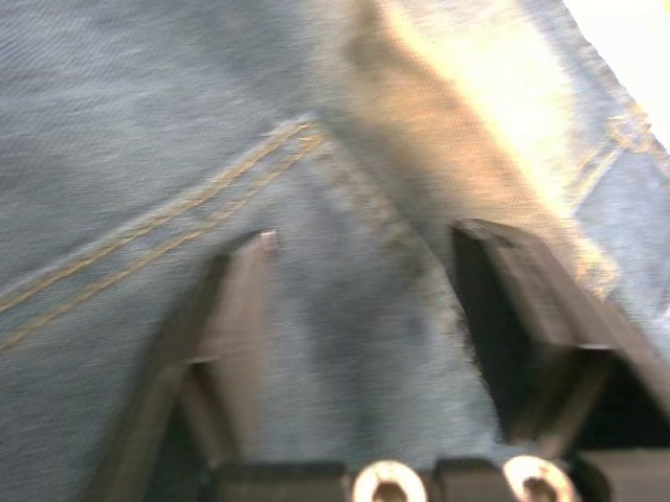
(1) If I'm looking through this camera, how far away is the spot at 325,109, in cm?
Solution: 12.0 cm
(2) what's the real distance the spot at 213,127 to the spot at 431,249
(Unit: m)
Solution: 0.069 m
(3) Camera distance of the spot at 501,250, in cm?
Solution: 7.5 cm
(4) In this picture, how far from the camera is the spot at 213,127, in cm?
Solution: 11.2 cm
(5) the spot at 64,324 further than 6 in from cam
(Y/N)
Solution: N
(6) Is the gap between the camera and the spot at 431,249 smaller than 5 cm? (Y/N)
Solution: N
